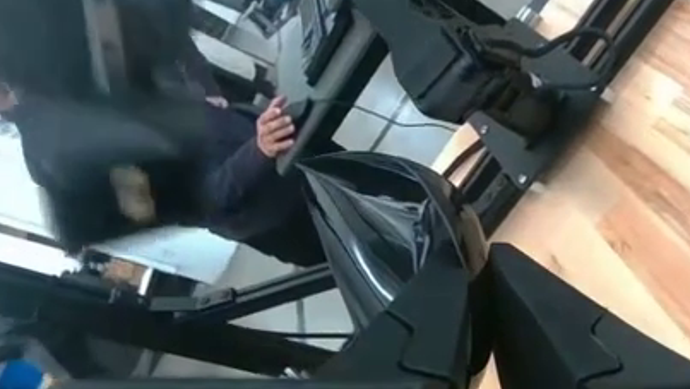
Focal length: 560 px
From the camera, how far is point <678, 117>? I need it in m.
0.400 metres
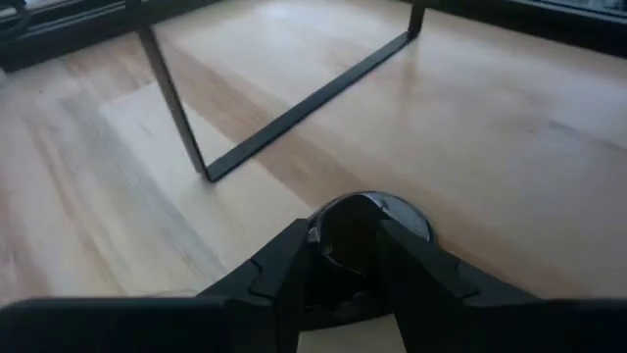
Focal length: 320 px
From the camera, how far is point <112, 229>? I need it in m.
0.145 metres
